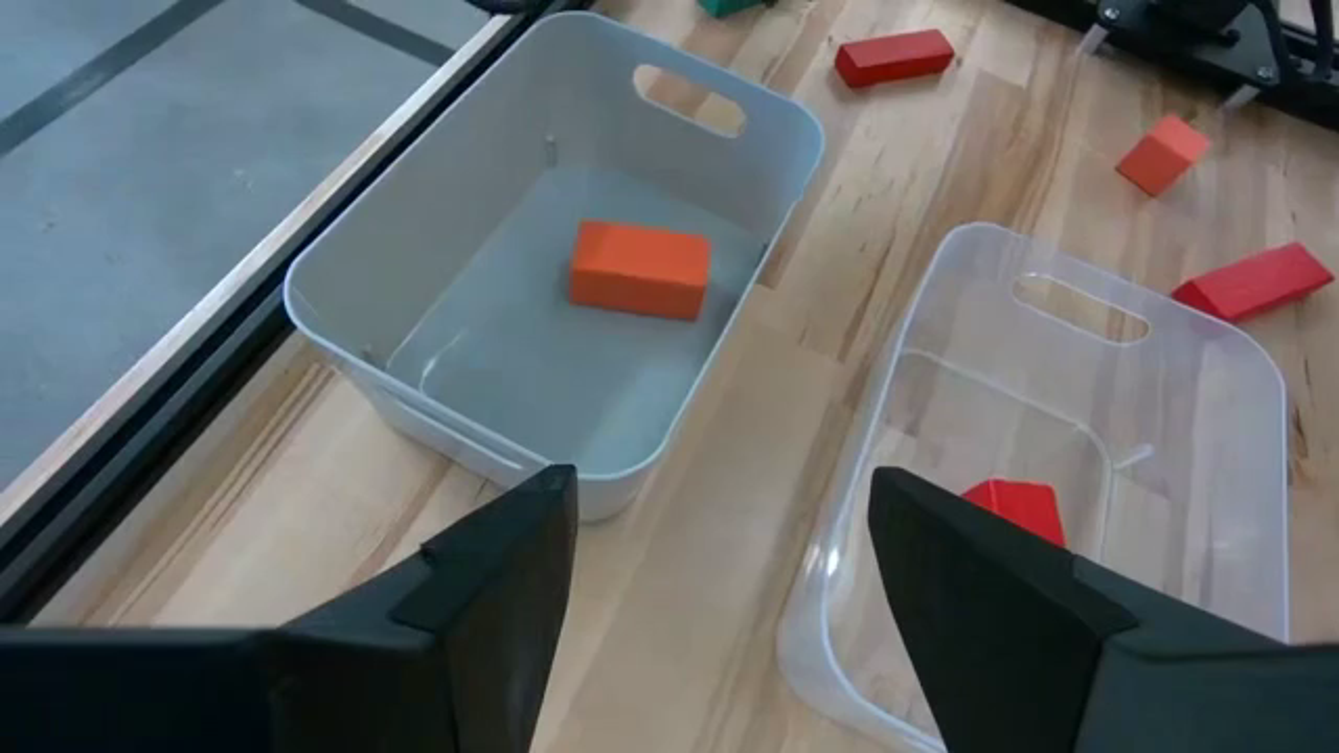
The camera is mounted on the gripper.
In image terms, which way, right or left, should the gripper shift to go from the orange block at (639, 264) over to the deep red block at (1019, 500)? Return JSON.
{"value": "right"}
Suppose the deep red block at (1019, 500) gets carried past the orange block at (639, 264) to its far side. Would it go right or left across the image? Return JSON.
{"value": "left"}
